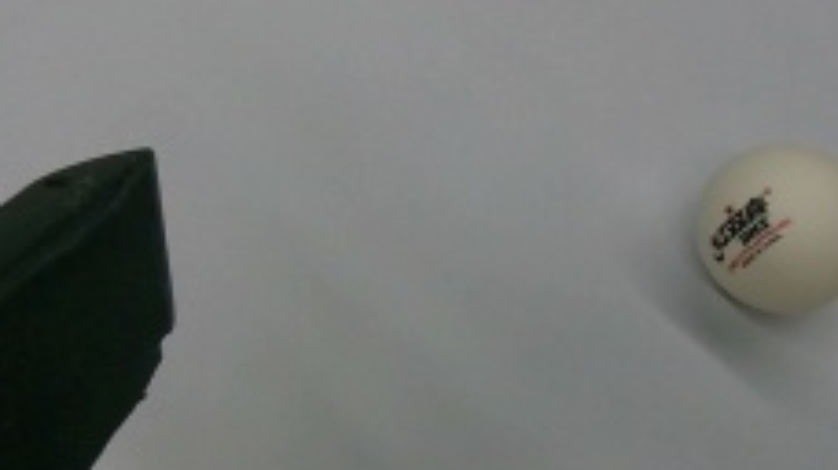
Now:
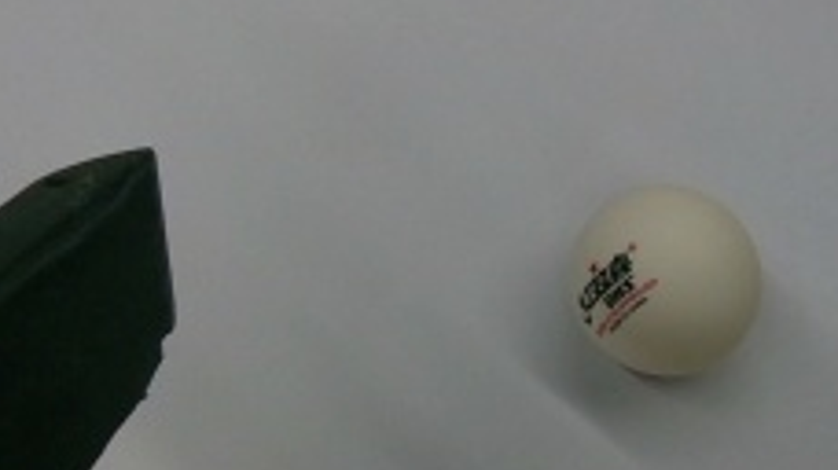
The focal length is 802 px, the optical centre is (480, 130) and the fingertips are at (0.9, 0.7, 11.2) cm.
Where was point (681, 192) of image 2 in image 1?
[804, 150]
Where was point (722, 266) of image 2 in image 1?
out of view
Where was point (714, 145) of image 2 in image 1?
[807, 126]
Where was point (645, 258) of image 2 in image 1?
[780, 201]
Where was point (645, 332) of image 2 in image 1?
[770, 270]
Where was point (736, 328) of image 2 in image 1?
out of view
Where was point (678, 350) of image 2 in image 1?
[797, 290]
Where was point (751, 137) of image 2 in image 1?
out of view
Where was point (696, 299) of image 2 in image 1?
[818, 243]
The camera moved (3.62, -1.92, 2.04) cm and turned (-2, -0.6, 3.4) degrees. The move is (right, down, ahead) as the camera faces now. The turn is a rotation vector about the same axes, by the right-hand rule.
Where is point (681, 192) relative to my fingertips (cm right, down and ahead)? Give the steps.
Match in image 1: (804, 150)
Lens distortion: small
With the camera's turn undone = (804, 150) rotated by (2, 0.6, -3.4) degrees = (814, 102)
Parallax in x = 814 - 681 = 133 px
Pixels from centre = 814 - 480 = 334 px
Depth = (focal length * move right - pixels from centre * move ahead) / parallax = (802 * 3.62 - 334 * 2.04) / 133 = (2903.24 - 681.36) / 133 = 2221.88 / 133 = 16.7 cm
Right of the camera = (x - centre x) * depth / focal length = (681 - 480) * 16.7 / 802 = 4.2 cm
Down from the camera = (y - centre y) * depth / focal length = (192 - 130) * 16.7 / 802 = 1.3 cm
From the fingertips = (right, down, depth) - fingertips = (4.2, 1.3, 16.7) - (0.9, 0.7, 11.2) = (3.3, 0.6, 5.5) cm
If I closed now, would that point be between the fingertips? no
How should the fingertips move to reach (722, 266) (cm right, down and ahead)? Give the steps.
Match in image 1: out of view, so can't triangulate
Depth by eye ~ 15.4 cm
Right of the camera = (x - centre x) * depth / focal length = (722 - 480) * 15.4 / 802 = 4.6 cm
Down from the camera = (y - centre y) * depth / focal length = (266 - 130) * 15.4 / 802 = 2.6 cm
From the fingertips = (right, down, depth) - fingertips = (4.6, 2.6, 15.4) - (0.9, 0.7, 11.2) = (3.7, 1.9, 4.2) cm
If I closed now, would that point be between the fingertips? no
